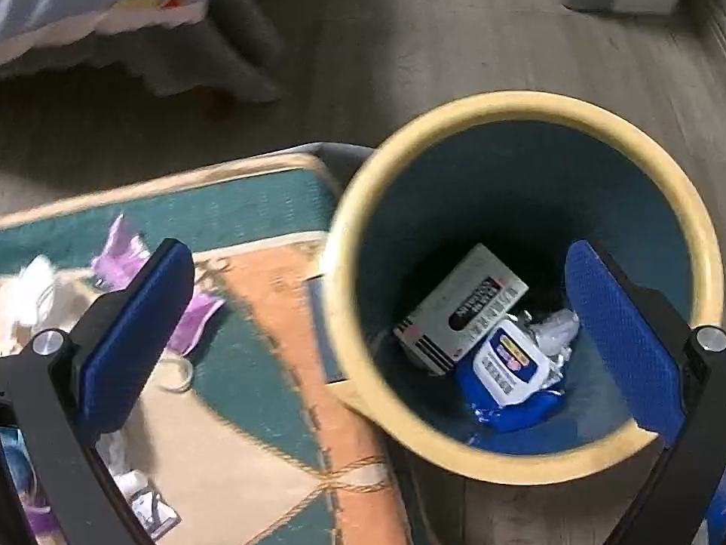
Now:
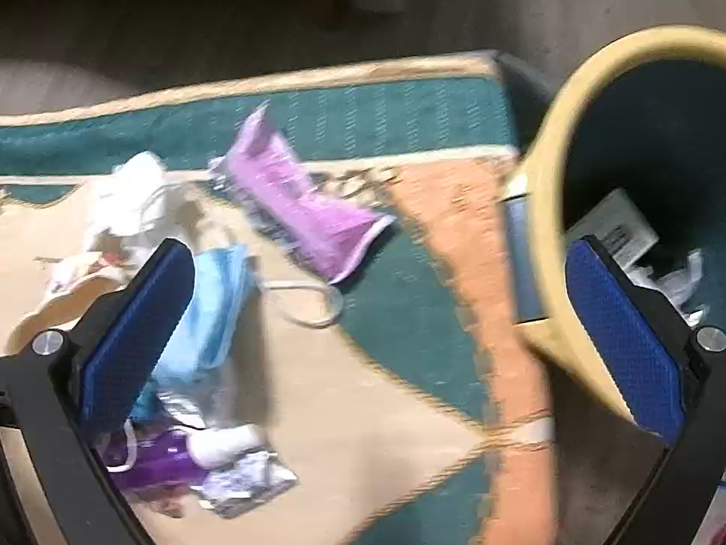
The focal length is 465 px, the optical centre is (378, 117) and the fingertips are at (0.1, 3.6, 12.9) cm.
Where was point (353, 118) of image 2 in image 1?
[194, 218]
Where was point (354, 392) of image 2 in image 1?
[213, 444]
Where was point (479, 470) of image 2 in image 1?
[323, 508]
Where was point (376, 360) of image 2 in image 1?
[225, 417]
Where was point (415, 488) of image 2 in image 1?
[274, 523]
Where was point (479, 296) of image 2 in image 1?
[299, 362]
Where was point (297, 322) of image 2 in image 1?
[162, 388]
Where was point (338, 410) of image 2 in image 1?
[203, 458]
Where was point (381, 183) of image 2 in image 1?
[217, 271]
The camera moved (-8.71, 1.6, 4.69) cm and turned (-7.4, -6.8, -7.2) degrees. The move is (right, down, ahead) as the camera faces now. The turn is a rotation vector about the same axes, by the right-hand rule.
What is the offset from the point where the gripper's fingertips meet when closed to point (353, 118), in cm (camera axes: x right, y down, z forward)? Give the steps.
Match in image 1: (194, 218)
Lens distortion: too large to triangulate
Estimated depth ≈ 29.4 cm
Right of the camera = (x - centre x) · depth / focal length = (353 - 378) · 29.4 / 465 = -1.6 cm
Down from the camera = (y - centre y) · depth / focal length = (118 - 117) · 29.4 / 465 = 0.1 cm
From the fingertips = (right, down, depth) - fingertips = (-1.6, 0.1, 29.4) - (0.1, 3.6, 12.9) = (-1.7, -3.5, 16.5) cm
Between the fingers? no
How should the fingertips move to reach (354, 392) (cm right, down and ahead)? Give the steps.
Match in image 1: (213, 444)
Lens distortion: too large to triangulate
Estimated depth ≈ 21.7 cm
Right of the camera ≈ -1.3 cm
Down from the camera ≈ 14.7 cm
From the fingertips = (right, down, depth) - fingertips = (-1.3, 14.7, 21.7) - (0.1, 3.6, 12.9) = (-1.4, 11.1, 8.8) cm
Between the fingers? no
